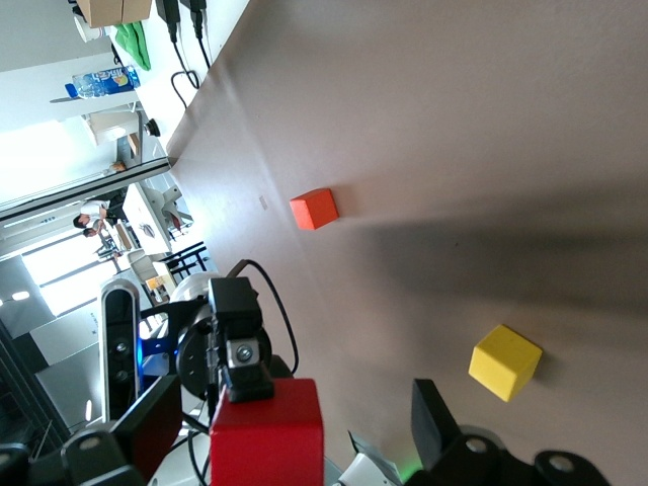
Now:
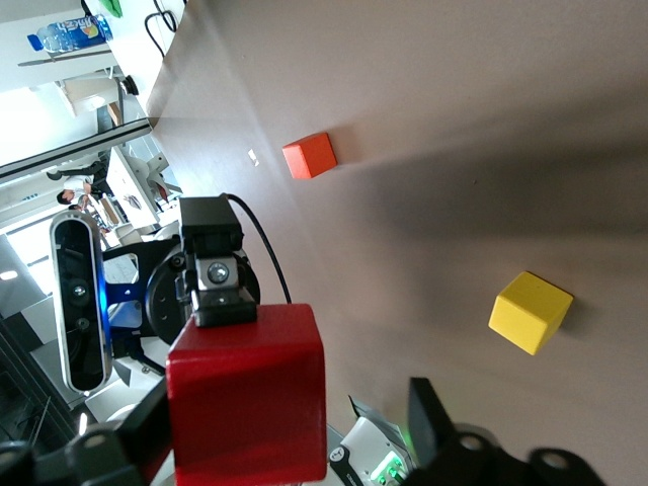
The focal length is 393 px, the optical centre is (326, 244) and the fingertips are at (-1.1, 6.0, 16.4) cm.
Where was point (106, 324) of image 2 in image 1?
[141, 375]
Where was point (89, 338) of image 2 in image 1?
[128, 389]
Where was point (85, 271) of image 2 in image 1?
[127, 331]
